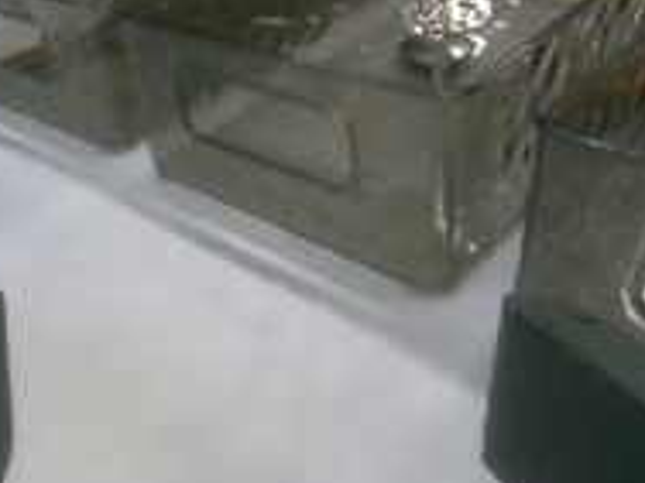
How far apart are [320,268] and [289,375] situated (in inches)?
2.11

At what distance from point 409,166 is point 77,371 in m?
0.127

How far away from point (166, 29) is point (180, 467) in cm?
15.7

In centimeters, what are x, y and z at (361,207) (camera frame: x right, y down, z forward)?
(1.2, -1.1, 26.0)

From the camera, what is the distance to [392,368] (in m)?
0.241

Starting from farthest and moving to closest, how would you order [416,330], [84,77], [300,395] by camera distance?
1. [84,77]
2. [416,330]
3. [300,395]

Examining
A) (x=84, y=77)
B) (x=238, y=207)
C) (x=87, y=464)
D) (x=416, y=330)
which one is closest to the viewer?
(x=87, y=464)

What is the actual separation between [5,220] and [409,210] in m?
0.179

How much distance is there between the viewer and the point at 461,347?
0.247 m

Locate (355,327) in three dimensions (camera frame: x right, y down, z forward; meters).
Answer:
(0.010, 0.029, 0.256)

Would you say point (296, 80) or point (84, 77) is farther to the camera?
point (84, 77)

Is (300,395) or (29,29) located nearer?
(300,395)

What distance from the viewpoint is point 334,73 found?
9.29 inches

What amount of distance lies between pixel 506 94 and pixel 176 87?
122mm

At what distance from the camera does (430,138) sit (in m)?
0.229

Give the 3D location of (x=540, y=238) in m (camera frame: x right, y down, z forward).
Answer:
(0.058, -0.001, 0.220)

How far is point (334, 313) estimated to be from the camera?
262mm

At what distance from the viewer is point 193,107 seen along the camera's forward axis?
0.293 meters

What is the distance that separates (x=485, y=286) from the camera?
26.9 cm

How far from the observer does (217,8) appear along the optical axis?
34.7cm

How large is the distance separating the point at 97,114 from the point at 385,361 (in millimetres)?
187

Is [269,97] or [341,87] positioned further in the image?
[269,97]

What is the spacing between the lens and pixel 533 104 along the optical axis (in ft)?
0.846
